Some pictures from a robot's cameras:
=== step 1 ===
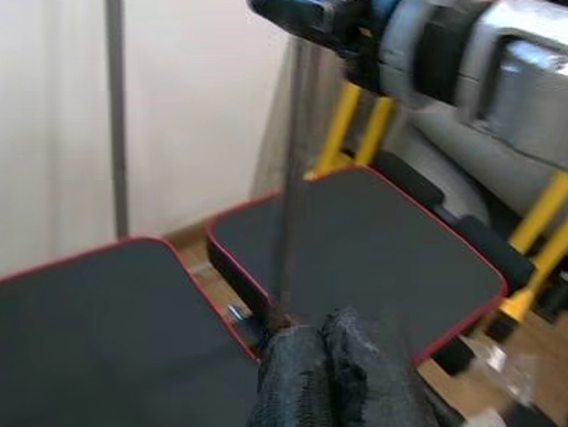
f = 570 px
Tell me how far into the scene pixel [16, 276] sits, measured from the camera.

0.568 m

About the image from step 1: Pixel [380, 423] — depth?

0.066 m

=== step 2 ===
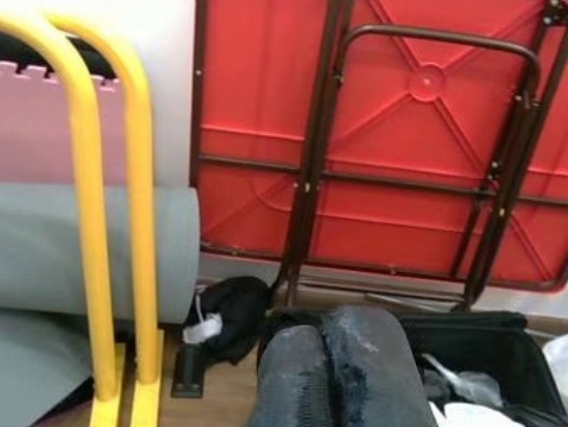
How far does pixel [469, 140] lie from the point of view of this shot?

1.109 m

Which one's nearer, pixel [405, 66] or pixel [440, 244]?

pixel [405, 66]

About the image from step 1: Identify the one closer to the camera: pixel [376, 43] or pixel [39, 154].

pixel [376, 43]

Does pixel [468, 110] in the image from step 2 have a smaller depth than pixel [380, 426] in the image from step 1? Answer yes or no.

no

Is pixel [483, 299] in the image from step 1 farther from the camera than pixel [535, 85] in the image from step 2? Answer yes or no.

no

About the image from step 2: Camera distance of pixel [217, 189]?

1.169 m

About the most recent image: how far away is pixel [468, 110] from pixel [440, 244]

0.302 m

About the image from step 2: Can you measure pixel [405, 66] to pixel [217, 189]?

0.438 m

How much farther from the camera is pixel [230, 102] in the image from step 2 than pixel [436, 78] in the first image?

0.808 m

